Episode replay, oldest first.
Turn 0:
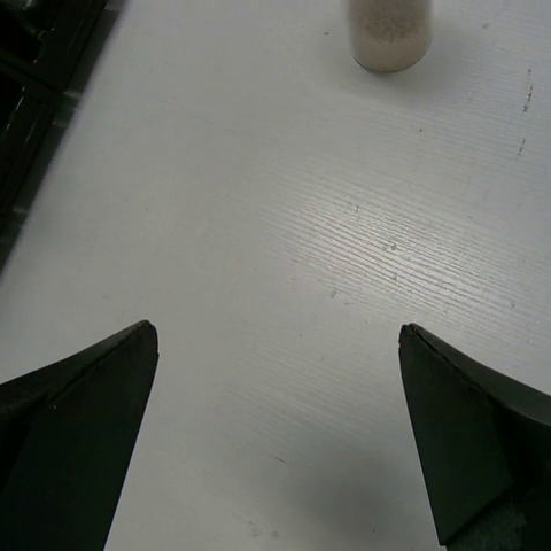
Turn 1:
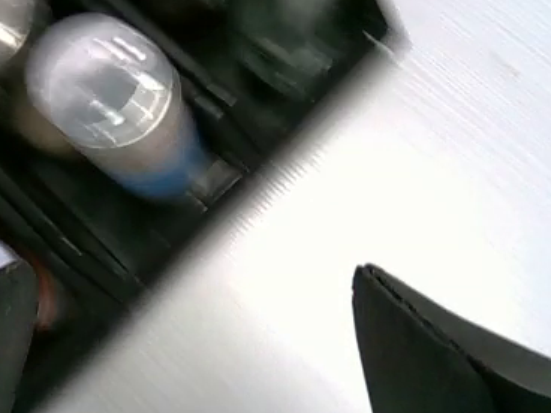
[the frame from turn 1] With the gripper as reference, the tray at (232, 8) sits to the right.
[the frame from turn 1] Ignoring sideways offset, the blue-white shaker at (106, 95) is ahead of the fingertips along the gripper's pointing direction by 10.7 cm.
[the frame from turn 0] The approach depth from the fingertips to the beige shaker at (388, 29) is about 24.5 cm.
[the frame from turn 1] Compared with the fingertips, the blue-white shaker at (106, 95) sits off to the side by 4.0 cm left.
